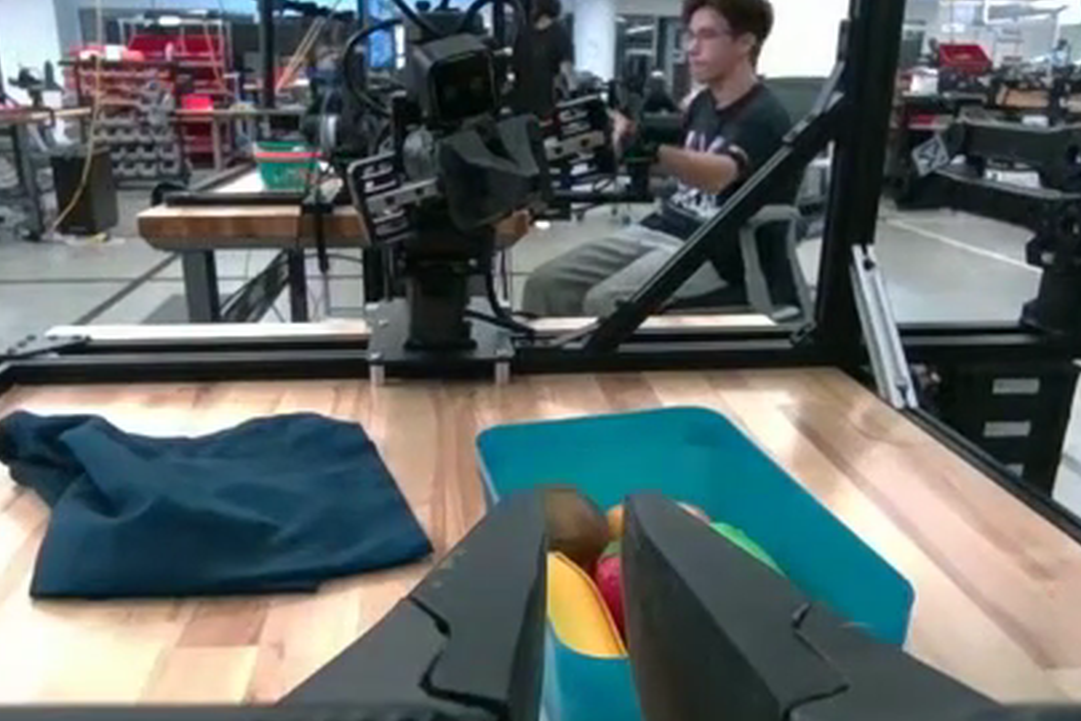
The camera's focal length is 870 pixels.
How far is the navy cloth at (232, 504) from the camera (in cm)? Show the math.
Physical size ≈ 19.7 cm
Endpoints: (52, 504), (407, 504)
Size in pixels = 407 − 52 = 355 px
Depth = focal length × physical size ÷ size in pixels = 870 × 19.7 ÷ 355 = 48.3 cm
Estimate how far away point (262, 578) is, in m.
0.441
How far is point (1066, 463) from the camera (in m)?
2.708
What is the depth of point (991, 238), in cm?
488.1
